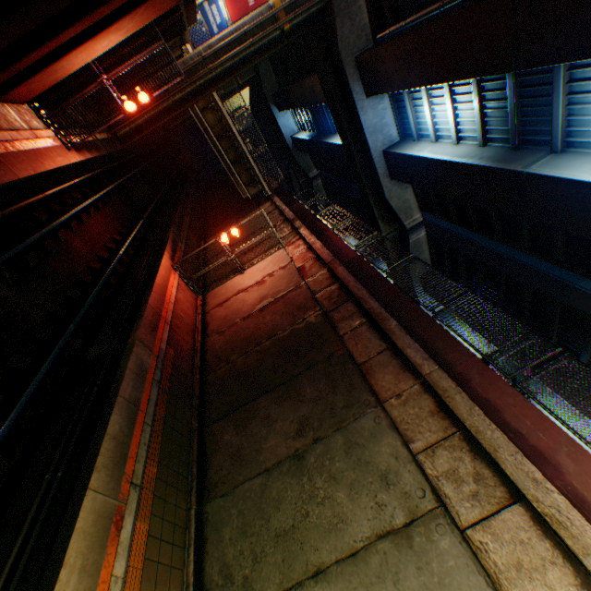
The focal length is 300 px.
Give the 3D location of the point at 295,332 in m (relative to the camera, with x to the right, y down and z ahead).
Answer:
(0.01, 1.20, 9.49)

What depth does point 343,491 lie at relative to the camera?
5547mm

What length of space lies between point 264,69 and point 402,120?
90.1 feet

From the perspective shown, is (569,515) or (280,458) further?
(280,458)

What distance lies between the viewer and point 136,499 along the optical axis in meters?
5.51

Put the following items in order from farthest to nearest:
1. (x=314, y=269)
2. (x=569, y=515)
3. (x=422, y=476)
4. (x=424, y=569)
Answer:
(x=314, y=269) → (x=422, y=476) → (x=424, y=569) → (x=569, y=515)

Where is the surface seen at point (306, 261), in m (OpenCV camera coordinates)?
(0.45, -1.42, 12.49)

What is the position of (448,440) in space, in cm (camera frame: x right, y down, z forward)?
(275, 262, 532)

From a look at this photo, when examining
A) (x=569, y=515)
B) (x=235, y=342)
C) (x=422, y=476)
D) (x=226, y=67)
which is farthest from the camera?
(x=226, y=67)

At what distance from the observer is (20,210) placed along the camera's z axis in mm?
8883

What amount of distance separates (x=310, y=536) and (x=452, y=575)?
226 cm

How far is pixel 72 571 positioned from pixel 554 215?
1572 cm

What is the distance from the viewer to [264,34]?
15.5 metres

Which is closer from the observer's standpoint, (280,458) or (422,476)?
(422,476)

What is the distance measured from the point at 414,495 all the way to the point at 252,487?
3.35 m

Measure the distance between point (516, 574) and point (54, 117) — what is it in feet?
53.0

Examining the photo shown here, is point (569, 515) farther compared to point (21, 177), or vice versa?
point (21, 177)

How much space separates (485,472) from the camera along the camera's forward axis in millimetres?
4766

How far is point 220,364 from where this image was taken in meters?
10.1

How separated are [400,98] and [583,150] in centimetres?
1086

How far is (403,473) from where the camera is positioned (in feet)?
17.5

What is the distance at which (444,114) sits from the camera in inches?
603

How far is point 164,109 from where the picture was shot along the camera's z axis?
16375 millimetres
